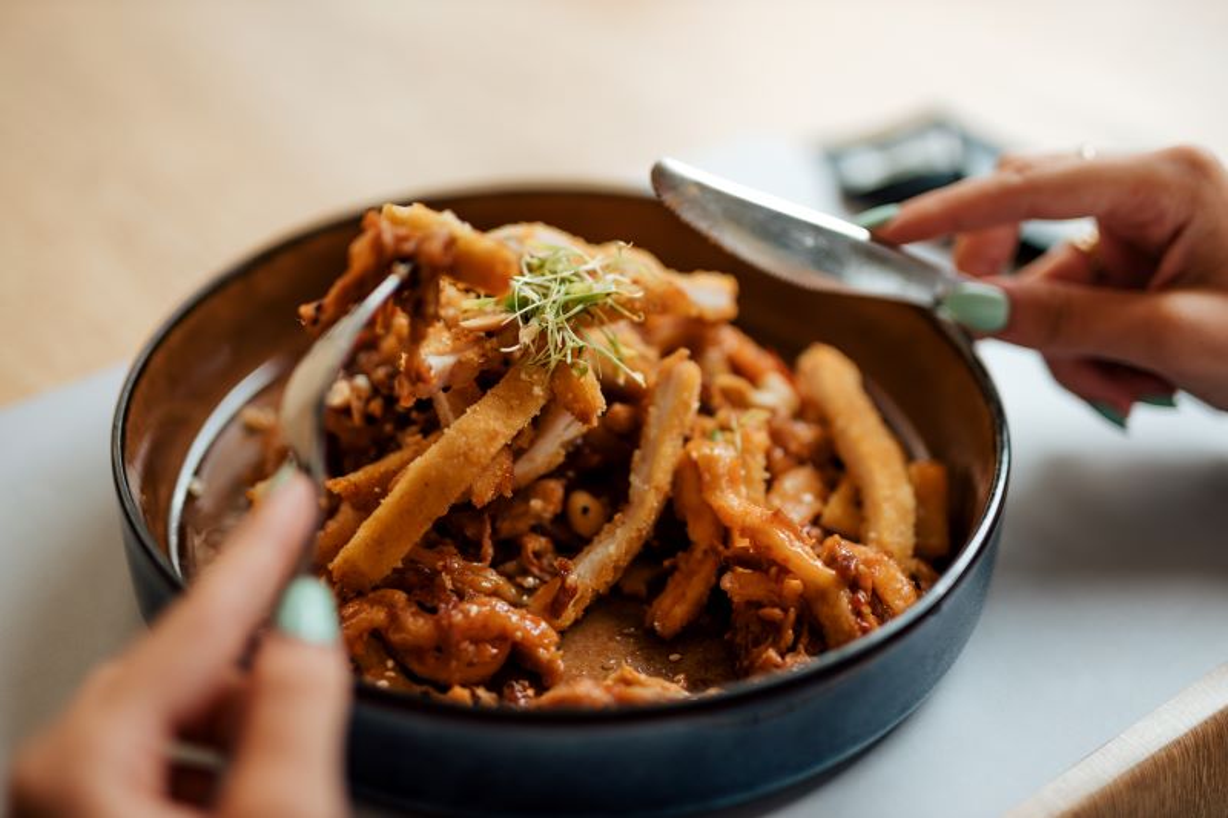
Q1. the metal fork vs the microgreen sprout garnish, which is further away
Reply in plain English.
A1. In this photo, of the metal fork and the microgreen sprout garnish, the more distant one is the microgreen sprout garnish.

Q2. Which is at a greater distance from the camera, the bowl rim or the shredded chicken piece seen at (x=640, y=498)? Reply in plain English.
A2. Depth comparison of the bowl rim and the shredded chicken piece seen at (x=640, y=498): the farther is the shredded chicken piece.

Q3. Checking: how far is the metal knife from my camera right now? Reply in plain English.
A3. In camera coordinates, the metal knife has a depth of 49.5 centimetres.

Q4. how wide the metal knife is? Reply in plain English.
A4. The physical width of the metal knife comes out to 1.9 centimetres.

